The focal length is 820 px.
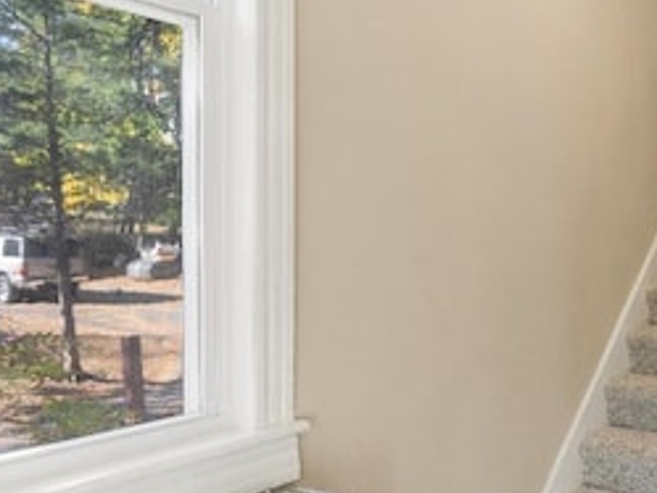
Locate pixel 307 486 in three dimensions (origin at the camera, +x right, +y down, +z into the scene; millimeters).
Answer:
(-41, 600, 2085)

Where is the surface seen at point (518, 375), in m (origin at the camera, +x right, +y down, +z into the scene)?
(0.69, 0.46, 2.85)

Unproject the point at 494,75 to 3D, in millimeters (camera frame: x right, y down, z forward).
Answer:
(571, -584, 2712)

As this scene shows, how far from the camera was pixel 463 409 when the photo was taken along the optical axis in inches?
101

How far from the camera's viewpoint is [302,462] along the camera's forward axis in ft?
6.74

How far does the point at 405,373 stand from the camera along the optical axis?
7.71 ft

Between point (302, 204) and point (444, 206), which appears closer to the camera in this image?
point (302, 204)

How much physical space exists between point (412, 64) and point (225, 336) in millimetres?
978

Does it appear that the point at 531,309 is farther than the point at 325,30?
Yes

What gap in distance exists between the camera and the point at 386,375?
7.51 feet

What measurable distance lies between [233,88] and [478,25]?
1.05m

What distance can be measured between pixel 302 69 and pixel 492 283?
1.06 m

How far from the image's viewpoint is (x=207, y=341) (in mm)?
1928

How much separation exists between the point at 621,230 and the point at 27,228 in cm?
271

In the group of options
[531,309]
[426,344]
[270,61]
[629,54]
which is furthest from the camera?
[629,54]

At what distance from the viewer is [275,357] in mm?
1965

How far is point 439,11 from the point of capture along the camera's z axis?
2.47m

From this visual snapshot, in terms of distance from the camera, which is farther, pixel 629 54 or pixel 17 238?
pixel 629 54

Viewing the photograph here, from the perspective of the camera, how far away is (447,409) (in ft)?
8.22

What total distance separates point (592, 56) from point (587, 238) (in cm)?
78

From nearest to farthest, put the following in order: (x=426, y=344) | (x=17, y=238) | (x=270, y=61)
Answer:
1. (x=17, y=238)
2. (x=270, y=61)
3. (x=426, y=344)

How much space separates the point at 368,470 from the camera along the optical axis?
2.23m

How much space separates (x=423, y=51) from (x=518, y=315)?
1.02 metres
